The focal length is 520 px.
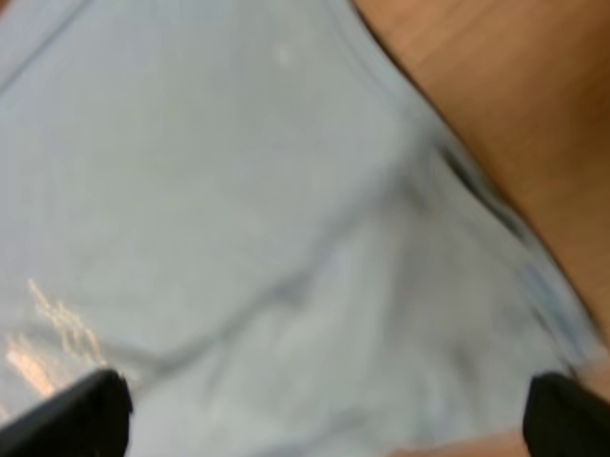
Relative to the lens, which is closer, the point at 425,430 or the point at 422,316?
the point at 422,316

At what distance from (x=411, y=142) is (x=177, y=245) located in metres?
0.138

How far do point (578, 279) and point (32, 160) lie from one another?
289 mm

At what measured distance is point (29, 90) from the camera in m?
0.285

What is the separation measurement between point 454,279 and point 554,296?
0.042 m

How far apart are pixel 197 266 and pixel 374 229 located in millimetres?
102

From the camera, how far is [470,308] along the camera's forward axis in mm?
235

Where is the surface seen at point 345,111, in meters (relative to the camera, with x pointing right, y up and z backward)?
(0.018, 0.051, -0.225)

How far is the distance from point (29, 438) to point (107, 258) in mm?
251

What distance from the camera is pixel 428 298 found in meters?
0.241

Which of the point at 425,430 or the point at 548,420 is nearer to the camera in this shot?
the point at 548,420

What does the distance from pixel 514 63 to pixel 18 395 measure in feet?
1.268

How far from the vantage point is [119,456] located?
0.094 m

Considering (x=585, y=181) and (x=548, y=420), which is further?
(x=585, y=181)

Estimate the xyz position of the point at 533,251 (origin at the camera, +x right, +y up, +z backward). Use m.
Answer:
(0.096, -0.010, -0.216)

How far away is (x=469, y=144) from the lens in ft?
0.690

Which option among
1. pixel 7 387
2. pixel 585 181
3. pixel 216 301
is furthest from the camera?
pixel 7 387

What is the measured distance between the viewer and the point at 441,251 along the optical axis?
23.1 centimetres

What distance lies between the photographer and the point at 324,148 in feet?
0.769

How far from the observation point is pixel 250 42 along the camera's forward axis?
230 millimetres

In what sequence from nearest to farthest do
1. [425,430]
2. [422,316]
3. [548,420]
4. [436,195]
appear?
[548,420], [436,195], [422,316], [425,430]

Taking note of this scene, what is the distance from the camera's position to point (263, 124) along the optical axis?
0.792ft

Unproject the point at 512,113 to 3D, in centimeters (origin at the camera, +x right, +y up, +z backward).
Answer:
(8.2, 4.5, -20.0)
